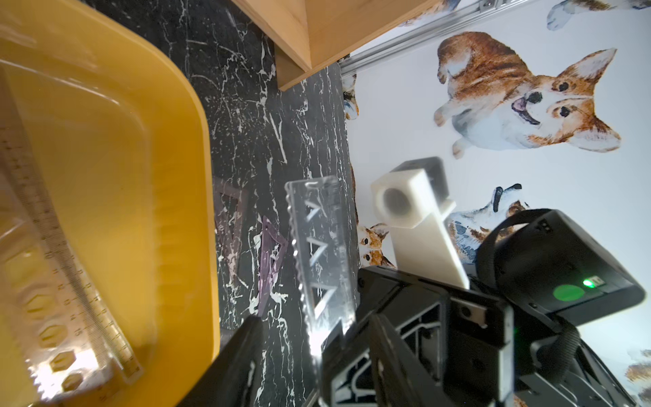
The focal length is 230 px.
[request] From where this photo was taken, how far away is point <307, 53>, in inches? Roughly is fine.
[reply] 13 in
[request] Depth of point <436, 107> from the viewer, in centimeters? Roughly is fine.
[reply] 62 cm
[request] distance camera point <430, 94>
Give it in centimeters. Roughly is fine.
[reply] 63 cm
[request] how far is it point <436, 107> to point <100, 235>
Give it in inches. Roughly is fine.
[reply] 28 in
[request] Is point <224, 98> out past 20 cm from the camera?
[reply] Yes
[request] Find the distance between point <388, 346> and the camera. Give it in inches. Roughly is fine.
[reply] 3 in
